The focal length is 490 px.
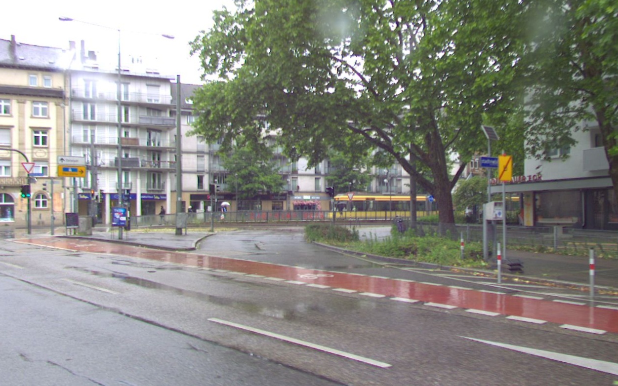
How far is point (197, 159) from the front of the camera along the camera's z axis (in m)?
71.4

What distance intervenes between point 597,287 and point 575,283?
1.37m

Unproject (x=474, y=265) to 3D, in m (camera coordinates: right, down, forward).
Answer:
(4.38, 1.88, 12.90)

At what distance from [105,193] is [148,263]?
5249cm

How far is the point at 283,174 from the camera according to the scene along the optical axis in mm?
75970

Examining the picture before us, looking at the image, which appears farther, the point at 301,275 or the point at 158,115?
the point at 158,115

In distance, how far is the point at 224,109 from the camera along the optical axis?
23761 mm

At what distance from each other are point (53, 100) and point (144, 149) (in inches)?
470

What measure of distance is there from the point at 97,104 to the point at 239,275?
57795mm

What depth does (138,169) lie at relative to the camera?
64.1 metres

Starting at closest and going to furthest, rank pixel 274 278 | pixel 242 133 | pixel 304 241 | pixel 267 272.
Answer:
1. pixel 274 278
2. pixel 267 272
3. pixel 242 133
4. pixel 304 241

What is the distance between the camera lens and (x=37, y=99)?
198 ft

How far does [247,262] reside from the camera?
1495 cm

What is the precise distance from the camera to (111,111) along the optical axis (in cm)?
6367

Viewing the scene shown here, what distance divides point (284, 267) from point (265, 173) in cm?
5455

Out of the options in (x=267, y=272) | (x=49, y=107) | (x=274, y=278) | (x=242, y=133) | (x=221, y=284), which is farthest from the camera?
(x=49, y=107)

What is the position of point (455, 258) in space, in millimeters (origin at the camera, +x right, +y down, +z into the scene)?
(4121, 1785, 13738)

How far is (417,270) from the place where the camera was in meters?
14.0

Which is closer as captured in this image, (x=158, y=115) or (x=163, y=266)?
(x=163, y=266)

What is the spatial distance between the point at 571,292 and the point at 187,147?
65824 millimetres

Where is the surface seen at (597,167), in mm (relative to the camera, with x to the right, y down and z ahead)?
(18208, -1582, 30836)

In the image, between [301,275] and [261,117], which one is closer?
[301,275]

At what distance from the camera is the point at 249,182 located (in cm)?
6812
